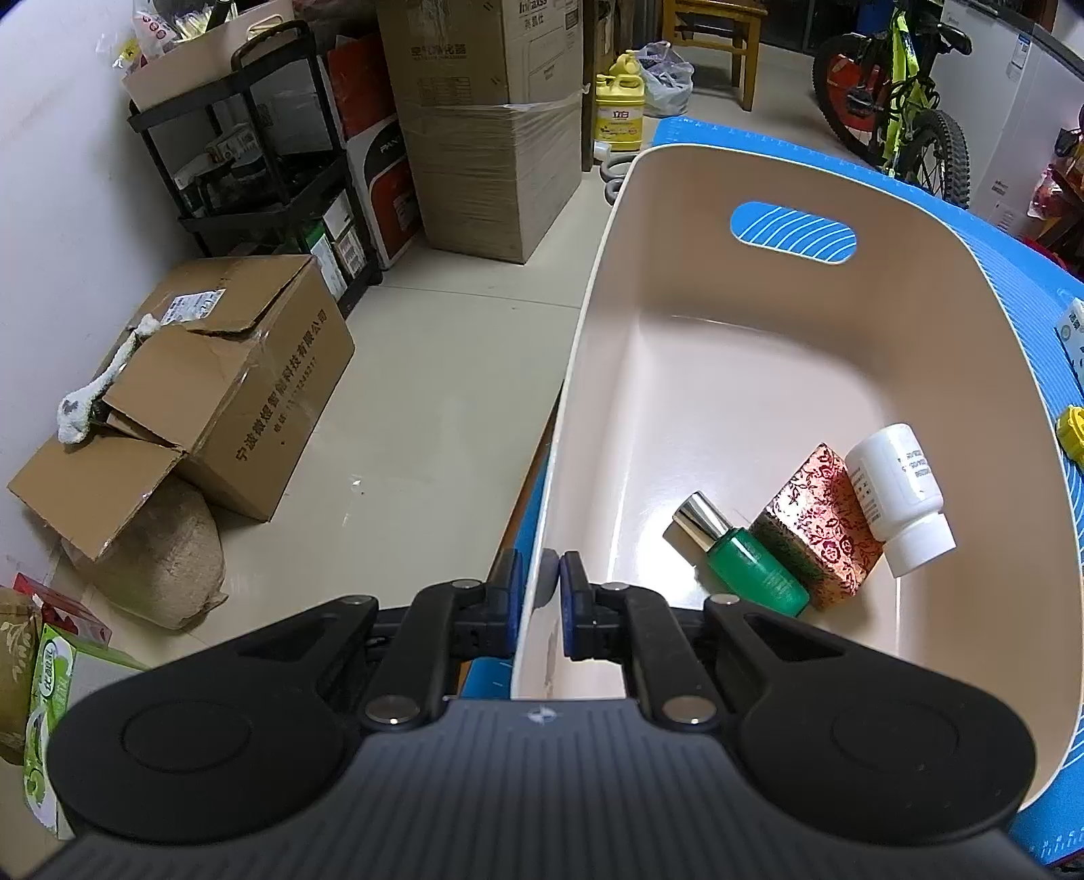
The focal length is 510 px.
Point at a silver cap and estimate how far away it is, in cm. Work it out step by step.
Pixel: (698, 518)
Endpoints: (683, 502), (720, 539)
Apparent size = √((720 - 683)² + (539 - 502)²) = 52 px
Actual size ≈ 2.5 cm
Depth = focal length · actual size / apparent size = 510 · 2.5 / 52 = 24.5 cm
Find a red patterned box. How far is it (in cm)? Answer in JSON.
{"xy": [814, 526], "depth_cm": 20.0}
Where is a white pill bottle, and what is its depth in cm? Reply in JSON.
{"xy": [901, 499], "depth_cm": 17.3}
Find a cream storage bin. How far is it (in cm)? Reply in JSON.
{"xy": [720, 355], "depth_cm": 30.2}
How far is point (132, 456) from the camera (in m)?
0.529
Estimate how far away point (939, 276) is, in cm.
21.5
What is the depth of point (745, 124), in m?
1.431
